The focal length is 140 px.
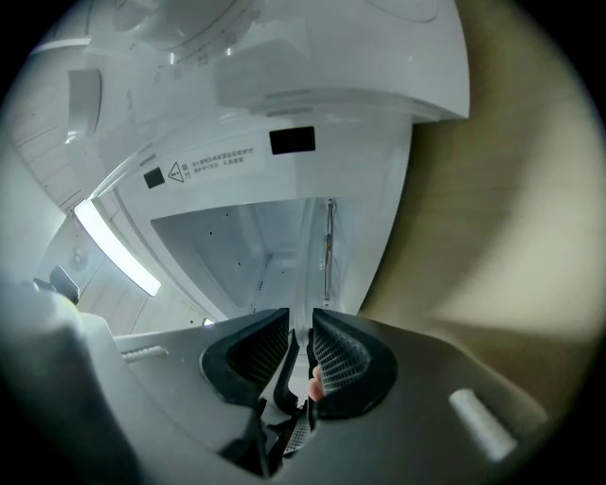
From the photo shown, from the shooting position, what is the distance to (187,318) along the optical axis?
81.43 inches

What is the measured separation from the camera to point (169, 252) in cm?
12.5

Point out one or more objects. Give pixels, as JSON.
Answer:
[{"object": "plate", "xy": [329, 246]}]
